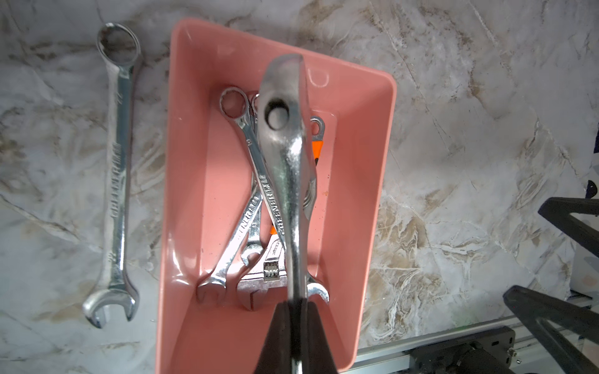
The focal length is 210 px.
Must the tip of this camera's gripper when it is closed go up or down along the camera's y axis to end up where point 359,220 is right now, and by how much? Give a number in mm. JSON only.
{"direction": "up", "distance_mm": 28}

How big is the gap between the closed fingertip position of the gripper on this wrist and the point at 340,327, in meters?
0.130

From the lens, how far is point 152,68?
0.190 m

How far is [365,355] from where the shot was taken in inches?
11.50

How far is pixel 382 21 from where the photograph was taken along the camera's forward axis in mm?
238

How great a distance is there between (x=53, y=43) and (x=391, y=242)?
38.5 centimetres

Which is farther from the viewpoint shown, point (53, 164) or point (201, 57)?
point (53, 164)

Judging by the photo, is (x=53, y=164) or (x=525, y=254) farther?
(x=525, y=254)

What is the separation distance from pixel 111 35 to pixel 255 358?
11.24 inches

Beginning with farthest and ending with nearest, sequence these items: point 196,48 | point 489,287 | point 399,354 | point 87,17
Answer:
1. point 489,287
2. point 399,354
3. point 87,17
4. point 196,48

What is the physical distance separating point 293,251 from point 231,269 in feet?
0.536

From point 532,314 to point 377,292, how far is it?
6.98 inches

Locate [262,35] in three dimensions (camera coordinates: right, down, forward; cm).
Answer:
(-3.4, -14.7, 20.8)

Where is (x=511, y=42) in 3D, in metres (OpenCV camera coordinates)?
(0.292, -0.192, 0.286)

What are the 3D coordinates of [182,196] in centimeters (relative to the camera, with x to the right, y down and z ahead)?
(-8.4, 0.2, 15.5)

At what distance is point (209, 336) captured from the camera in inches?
7.51

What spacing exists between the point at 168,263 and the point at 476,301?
43.6 centimetres

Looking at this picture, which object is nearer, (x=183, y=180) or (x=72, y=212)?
(x=183, y=180)

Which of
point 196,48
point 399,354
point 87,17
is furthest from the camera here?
point 399,354

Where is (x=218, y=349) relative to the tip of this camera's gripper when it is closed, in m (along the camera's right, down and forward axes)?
(-0.067, 0.075, 0.085)

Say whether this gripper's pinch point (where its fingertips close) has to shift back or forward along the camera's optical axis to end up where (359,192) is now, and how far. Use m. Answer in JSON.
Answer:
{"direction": "forward", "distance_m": 0.092}

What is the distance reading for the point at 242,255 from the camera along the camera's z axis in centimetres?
22.4

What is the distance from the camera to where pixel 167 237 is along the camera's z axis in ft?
0.446

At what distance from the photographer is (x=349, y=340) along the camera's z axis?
18.4 centimetres

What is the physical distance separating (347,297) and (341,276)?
0.058ft

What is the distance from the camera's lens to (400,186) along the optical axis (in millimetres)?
271

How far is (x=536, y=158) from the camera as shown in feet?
1.066
